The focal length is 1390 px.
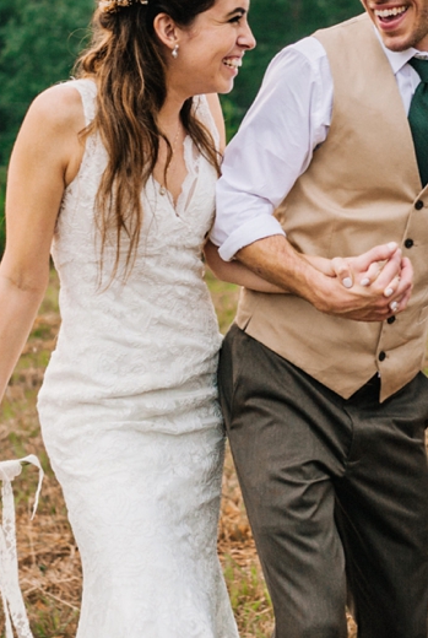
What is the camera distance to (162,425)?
10.5 feet

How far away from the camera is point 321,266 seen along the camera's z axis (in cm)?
308

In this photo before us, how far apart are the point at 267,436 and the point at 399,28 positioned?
3.24ft

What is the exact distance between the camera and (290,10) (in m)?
50.8

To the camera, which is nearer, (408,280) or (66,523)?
(408,280)

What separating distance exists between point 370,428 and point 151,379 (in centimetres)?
51

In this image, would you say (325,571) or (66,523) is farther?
(66,523)

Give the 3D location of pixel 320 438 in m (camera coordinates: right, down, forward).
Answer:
(0.24, 0.27, 3.16)

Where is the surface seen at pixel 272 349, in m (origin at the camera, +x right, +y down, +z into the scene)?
(0.14, 0.07, 3.18)

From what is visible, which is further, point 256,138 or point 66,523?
point 66,523

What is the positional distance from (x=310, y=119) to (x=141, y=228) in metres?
0.46

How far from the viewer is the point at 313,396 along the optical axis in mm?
3159

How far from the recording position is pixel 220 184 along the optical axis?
3236 mm

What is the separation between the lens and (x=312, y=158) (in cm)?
320

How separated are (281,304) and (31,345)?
718 centimetres

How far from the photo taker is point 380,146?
3.14 meters

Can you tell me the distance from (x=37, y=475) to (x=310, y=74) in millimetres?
3976

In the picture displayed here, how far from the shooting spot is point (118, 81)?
127 inches

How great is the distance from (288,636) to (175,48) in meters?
1.35

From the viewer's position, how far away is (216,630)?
130 inches

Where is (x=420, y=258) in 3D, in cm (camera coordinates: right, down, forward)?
(48, -14, 325)
